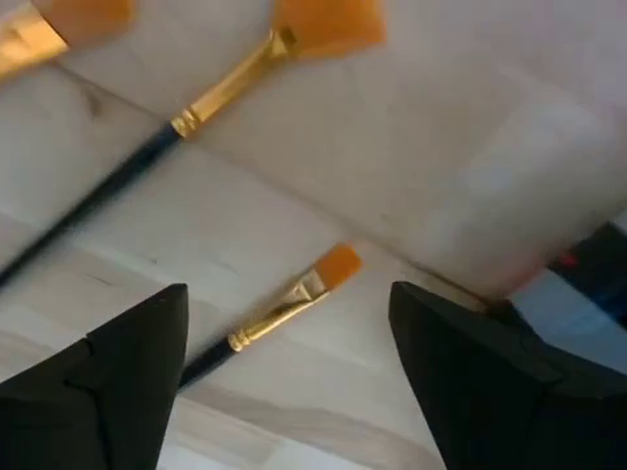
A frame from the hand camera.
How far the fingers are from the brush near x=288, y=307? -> 1.5 cm.
